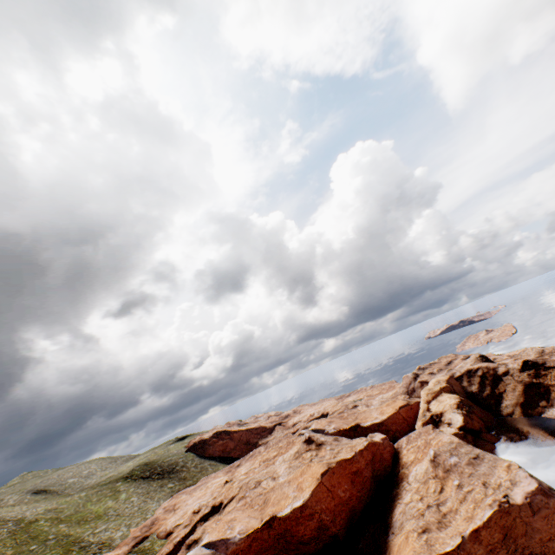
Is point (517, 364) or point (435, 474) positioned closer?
point (435, 474)

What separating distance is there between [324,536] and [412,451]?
67.2 feet

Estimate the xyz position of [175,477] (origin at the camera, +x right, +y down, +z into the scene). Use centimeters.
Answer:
(-2442, 4790, 6650)

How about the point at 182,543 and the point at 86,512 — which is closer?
the point at 182,543

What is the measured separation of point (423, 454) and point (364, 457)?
30.7 ft

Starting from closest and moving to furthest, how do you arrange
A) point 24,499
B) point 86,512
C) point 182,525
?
1. point 182,525
2. point 86,512
3. point 24,499

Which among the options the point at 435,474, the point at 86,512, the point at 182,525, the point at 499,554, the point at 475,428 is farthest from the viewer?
the point at 86,512

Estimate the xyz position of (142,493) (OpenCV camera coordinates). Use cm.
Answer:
(-2976, 4776, 6125)

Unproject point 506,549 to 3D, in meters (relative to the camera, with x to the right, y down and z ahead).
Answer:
(22.32, 26.56, 27.11)

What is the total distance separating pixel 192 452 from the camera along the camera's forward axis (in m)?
78.6

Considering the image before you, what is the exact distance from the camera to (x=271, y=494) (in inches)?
1713

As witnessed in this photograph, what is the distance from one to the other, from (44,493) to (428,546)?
97704mm

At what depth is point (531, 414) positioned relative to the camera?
55.0 m

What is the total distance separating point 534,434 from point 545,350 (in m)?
36.5

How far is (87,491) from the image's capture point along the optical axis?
70438 millimetres

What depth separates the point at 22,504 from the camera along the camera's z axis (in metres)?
71.4

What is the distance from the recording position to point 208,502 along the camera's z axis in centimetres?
4738

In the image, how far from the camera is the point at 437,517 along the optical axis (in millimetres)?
32625

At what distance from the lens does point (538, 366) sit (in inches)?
2194

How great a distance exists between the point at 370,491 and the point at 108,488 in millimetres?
61377

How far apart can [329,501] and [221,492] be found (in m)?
20.6

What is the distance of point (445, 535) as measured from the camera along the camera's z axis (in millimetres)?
29375
